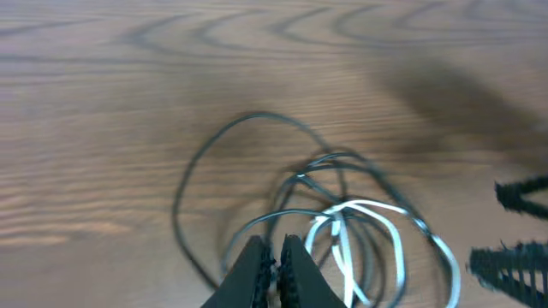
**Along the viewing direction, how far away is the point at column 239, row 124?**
Measured from the camera, the point at column 239, row 124 is 34.3 centimetres away.

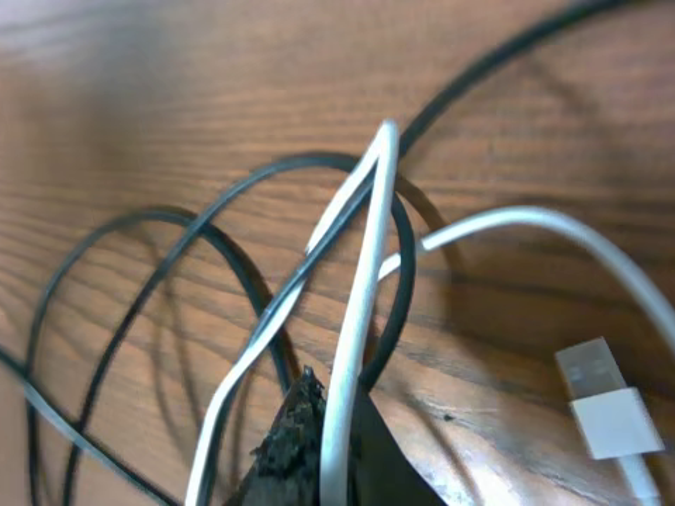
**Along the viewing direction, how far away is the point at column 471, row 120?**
Measured from the camera, the point at column 471, row 120 is 14.6 centimetres away.

